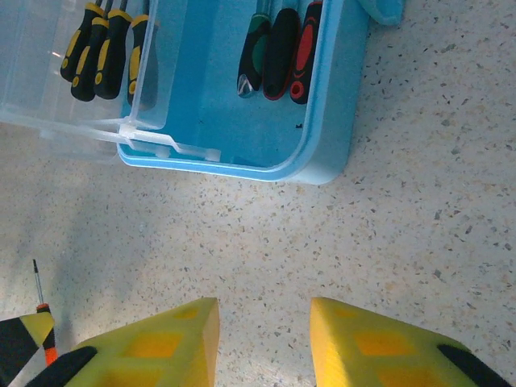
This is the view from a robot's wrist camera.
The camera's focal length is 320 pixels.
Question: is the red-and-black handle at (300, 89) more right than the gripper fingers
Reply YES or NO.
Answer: YES

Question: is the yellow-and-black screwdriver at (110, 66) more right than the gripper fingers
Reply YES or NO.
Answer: NO

